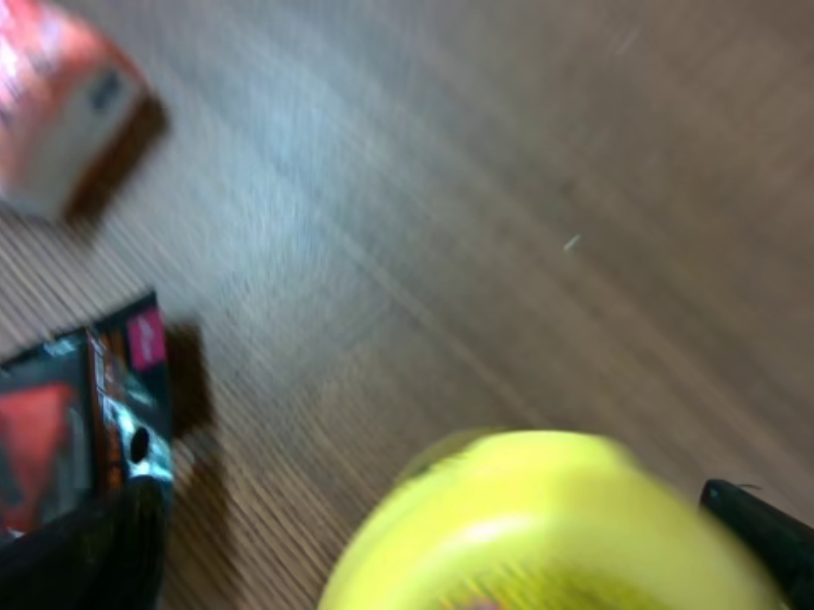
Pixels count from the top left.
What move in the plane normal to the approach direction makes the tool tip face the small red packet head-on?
0.107 metres to the left and 0.062 metres up in the end effector's frame.
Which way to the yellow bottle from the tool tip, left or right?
Going by the photo, right.
